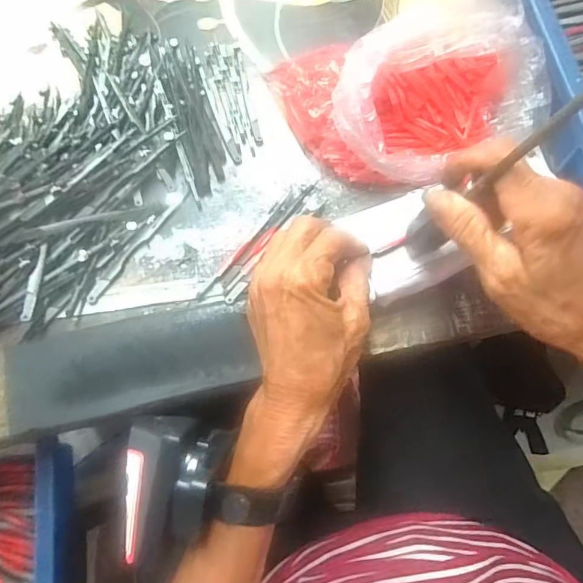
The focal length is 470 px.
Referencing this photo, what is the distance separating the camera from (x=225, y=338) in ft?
1.09

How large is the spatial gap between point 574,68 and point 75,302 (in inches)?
15.12

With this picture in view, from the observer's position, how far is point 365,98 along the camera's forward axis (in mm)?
309

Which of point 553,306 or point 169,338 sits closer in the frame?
point 553,306

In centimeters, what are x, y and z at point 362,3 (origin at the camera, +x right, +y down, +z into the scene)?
(6.6, -26.4, 42.4)

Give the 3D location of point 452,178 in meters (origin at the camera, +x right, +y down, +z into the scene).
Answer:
(0.084, -0.059, 0.238)

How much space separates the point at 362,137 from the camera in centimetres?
31.7

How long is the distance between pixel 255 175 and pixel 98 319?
6.28 inches

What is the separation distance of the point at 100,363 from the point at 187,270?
8.6cm

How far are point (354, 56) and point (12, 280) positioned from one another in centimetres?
28.0

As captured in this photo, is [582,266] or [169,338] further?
[169,338]

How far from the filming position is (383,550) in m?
0.33

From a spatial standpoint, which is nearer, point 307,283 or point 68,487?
point 307,283

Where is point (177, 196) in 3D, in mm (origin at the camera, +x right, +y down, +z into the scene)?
(-87, -74, 375)

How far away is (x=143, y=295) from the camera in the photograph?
1.169 ft

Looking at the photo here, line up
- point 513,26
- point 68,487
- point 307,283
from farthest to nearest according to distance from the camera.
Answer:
point 68,487
point 513,26
point 307,283

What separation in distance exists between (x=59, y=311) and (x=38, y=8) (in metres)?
0.28

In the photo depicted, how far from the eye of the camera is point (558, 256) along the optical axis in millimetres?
202

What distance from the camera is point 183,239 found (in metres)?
0.37

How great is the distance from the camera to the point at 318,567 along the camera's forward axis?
33.7 centimetres

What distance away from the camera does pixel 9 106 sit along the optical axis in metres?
0.40

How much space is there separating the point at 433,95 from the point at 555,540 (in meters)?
0.40

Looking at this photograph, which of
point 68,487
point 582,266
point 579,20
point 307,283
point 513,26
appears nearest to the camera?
point 582,266
